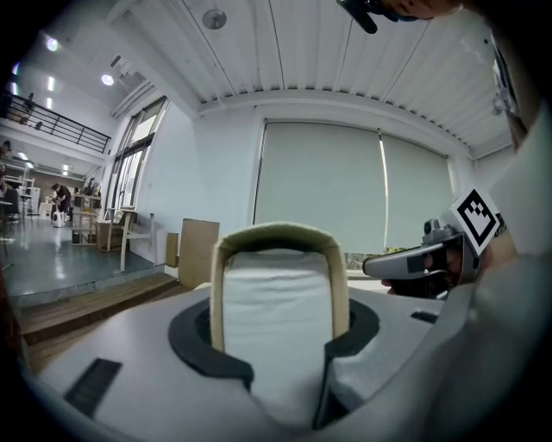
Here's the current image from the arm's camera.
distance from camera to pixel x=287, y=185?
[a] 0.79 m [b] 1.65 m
[b]
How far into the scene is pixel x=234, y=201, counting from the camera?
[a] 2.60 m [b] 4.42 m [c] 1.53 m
[c]
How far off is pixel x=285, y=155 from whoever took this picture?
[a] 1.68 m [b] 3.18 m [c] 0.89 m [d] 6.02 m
[a]
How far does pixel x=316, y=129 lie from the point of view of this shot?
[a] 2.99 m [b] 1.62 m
[b]
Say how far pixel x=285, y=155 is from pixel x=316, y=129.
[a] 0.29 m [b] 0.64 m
[b]
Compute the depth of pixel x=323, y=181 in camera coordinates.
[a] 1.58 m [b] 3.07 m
[a]
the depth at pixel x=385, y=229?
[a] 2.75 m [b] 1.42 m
[b]
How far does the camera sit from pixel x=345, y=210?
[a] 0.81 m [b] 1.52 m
[b]
